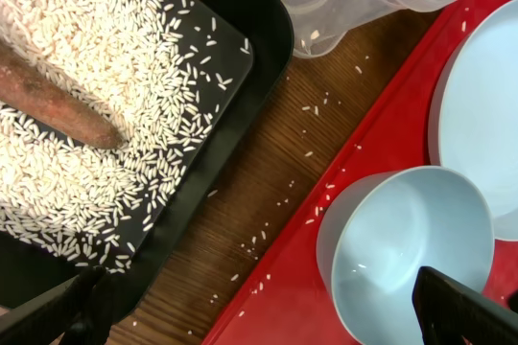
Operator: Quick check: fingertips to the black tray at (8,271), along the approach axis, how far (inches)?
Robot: 1.8in
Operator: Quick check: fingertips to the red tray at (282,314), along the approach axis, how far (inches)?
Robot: 3.3in
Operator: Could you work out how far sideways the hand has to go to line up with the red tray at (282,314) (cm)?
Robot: right: 1.3cm
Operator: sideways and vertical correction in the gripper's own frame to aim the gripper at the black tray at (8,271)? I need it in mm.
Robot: left: 127mm / down: 39mm
